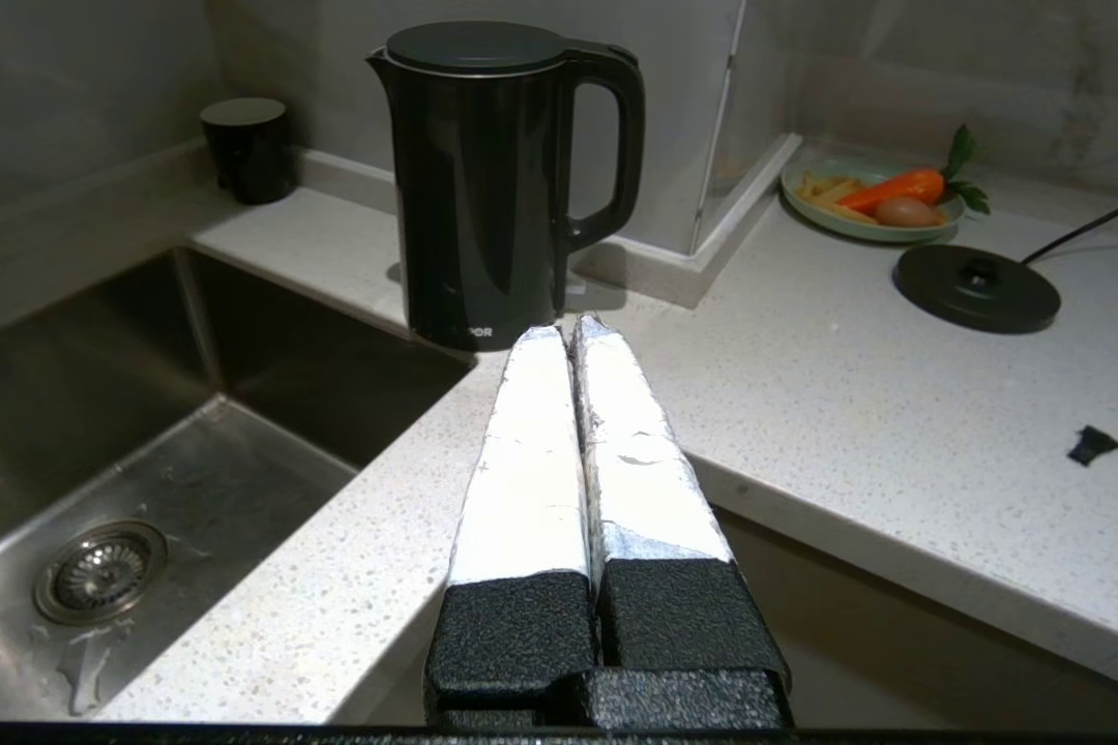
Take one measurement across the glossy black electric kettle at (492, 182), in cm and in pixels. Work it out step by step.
Physical size ≈ 18.4 cm
Edges: (397, 197), (641, 159)
Size in pixels = √((641 - 397)² + (197 - 159)²) = 247 px
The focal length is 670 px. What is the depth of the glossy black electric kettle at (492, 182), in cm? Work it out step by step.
Distance = focal length × physical size / size in pixels = 670 × 18.4 / 247 = 49.9 cm
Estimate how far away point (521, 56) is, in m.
0.431
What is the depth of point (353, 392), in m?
0.672
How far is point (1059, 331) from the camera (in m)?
0.592
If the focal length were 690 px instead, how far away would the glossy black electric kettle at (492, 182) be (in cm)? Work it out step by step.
Distance = focal length × physical size / size in pixels = 690 × 18.4 / 247 = 51.4 cm
